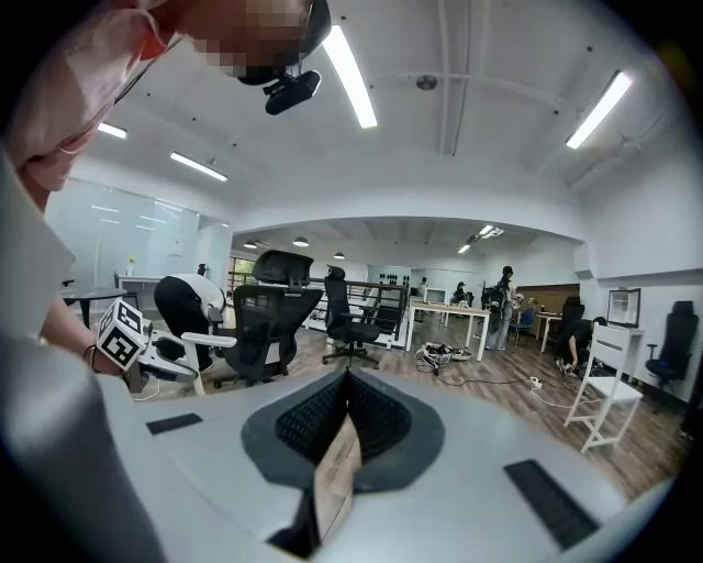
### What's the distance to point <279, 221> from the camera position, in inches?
It's 132.0in away.

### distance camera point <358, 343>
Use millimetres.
1792mm from the camera.

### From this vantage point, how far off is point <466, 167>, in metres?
It's about 2.087m away.

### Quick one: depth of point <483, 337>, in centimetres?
It's 195.5cm away.

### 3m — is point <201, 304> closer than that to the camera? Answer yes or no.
Yes

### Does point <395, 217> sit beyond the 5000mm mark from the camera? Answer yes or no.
No

